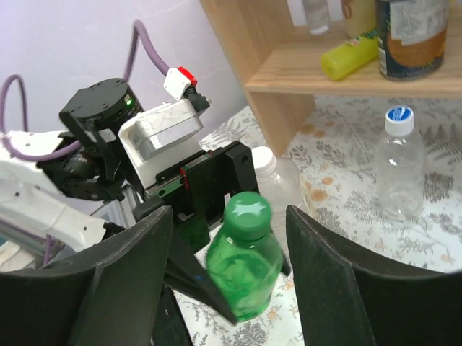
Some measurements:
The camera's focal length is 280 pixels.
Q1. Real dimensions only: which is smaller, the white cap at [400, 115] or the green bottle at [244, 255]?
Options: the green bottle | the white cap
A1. the white cap

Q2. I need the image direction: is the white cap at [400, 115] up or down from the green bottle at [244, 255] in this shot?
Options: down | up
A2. up

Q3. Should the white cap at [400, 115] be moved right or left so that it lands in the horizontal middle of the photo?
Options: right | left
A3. left

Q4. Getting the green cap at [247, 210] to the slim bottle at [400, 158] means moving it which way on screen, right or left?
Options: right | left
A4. right

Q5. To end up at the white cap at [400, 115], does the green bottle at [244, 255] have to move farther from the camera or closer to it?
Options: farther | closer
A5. farther

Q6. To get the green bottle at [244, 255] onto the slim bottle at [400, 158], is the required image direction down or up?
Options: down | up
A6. up

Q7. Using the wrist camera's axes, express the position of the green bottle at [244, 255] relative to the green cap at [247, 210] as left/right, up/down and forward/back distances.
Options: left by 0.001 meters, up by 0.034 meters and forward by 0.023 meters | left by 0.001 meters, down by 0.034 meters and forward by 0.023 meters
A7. left by 0.001 meters, down by 0.034 meters and forward by 0.023 meters

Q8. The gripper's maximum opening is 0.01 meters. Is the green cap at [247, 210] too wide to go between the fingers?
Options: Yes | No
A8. Yes

